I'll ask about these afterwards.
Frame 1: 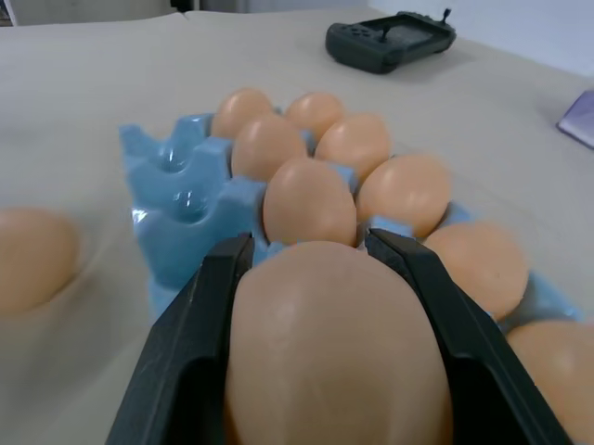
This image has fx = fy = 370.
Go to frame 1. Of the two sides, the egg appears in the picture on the right.
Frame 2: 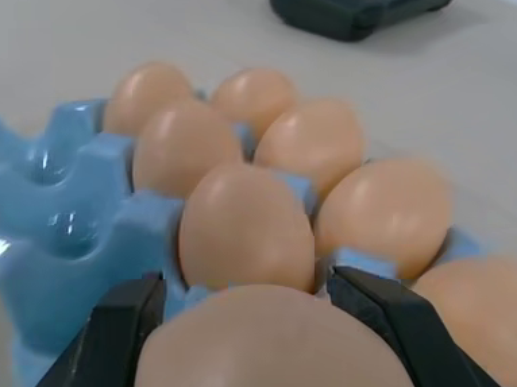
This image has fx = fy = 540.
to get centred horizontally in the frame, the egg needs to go left.
